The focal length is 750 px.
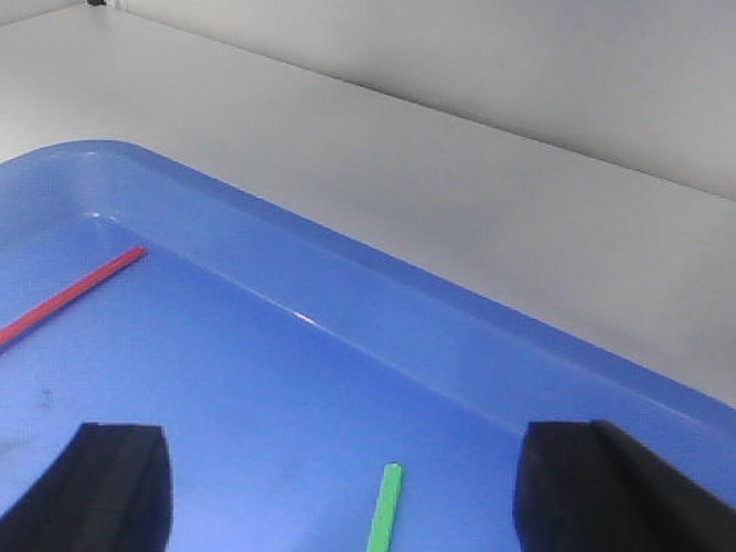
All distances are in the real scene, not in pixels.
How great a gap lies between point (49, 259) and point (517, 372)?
197mm

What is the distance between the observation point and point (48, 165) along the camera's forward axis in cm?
32.5

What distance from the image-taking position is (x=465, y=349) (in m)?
0.249

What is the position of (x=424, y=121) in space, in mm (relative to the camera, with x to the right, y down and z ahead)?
(33, -90, 438)

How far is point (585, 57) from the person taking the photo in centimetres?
39.0

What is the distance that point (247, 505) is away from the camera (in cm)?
21.8

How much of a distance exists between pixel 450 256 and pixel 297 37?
246 millimetres

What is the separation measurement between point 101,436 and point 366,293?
167 mm

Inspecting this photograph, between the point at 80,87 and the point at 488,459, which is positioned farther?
the point at 80,87

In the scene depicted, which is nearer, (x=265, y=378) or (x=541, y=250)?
(x=265, y=378)

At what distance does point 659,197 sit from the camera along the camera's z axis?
372mm

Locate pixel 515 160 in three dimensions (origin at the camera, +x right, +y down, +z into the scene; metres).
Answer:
(0.078, -0.061, 0.401)

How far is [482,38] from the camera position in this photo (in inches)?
16.58

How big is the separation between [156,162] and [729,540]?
11.33 inches

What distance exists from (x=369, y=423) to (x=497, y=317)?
0.054m

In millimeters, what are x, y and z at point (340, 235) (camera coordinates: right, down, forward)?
(-10, -15, 284)

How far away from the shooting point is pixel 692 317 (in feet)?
0.978

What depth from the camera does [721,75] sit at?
35.5 cm

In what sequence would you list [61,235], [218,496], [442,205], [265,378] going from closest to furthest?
[218,496] → [265,378] → [61,235] → [442,205]

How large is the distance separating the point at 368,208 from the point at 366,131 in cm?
8.3

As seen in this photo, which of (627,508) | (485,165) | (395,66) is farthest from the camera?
(395,66)

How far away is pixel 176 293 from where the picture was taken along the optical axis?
0.296m

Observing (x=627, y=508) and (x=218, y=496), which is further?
(x=218, y=496)
